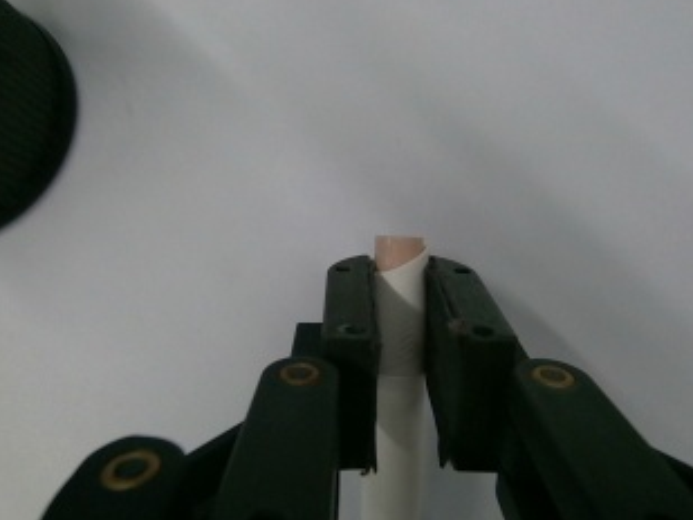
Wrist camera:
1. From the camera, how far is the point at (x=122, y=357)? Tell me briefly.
5.6 inches.
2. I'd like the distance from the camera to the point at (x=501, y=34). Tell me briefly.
5.9 inches.
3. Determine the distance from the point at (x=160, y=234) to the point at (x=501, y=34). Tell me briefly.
Just about 4.8 inches.
